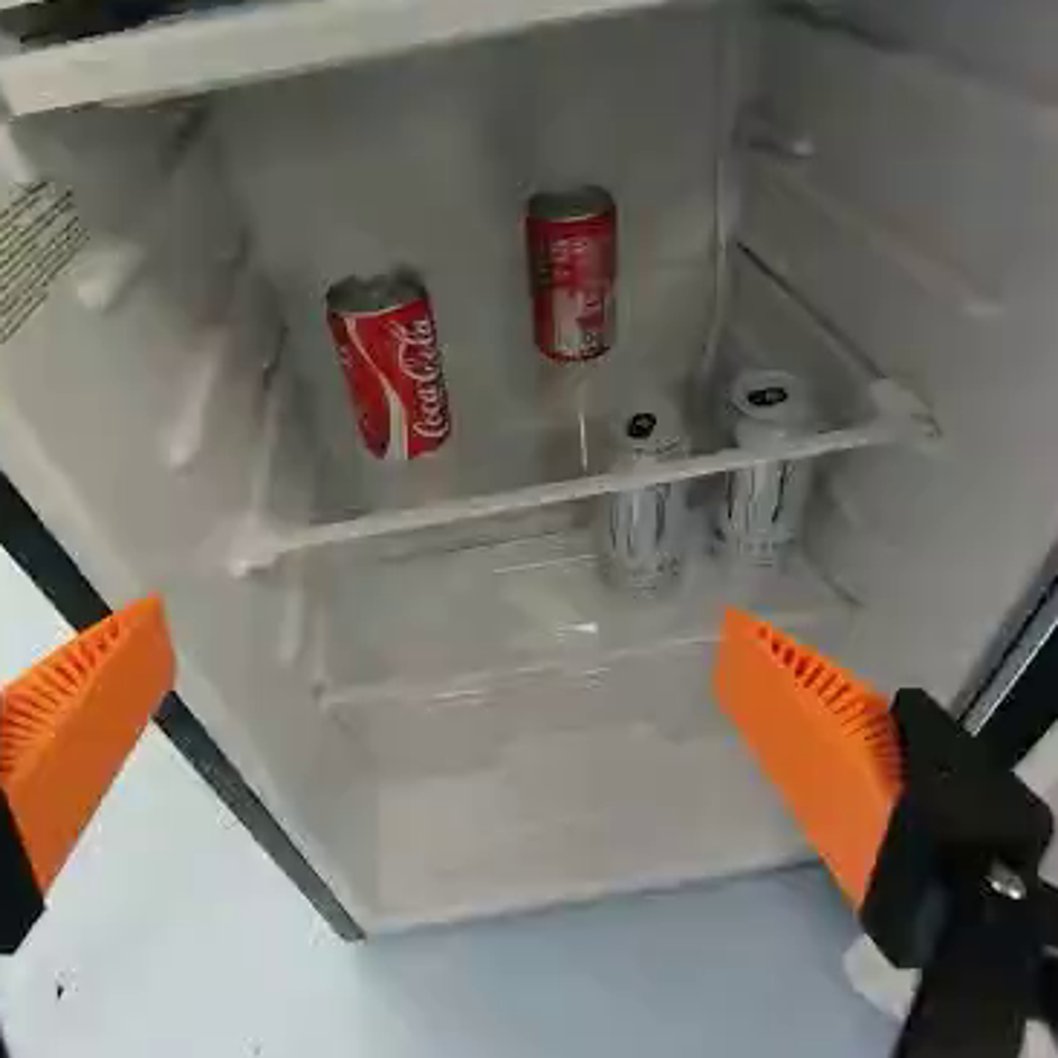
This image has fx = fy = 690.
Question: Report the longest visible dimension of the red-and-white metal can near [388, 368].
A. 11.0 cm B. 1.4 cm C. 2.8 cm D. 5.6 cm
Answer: A

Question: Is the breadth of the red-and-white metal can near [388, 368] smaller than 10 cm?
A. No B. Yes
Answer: B

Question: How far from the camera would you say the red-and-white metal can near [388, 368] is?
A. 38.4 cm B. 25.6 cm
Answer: A

